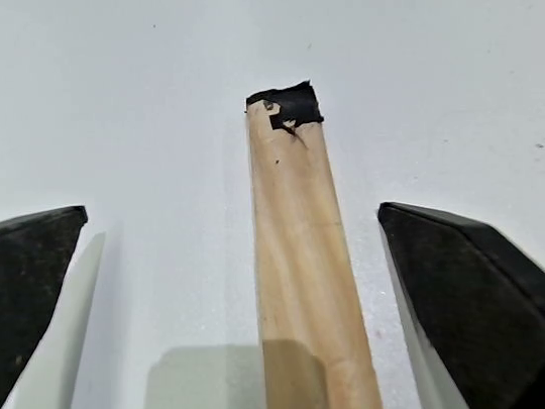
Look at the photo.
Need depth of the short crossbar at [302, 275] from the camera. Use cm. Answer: It's about 8.6 centimetres away.
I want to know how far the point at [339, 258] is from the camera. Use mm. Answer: About 90 millimetres.
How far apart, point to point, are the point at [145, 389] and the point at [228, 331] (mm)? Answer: The distance is about 30 millimetres.
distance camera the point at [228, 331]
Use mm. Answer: Looks like 96 millimetres.
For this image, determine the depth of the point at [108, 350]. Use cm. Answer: Depth: 9.6 centimetres.
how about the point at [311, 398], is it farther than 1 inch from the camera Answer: Yes
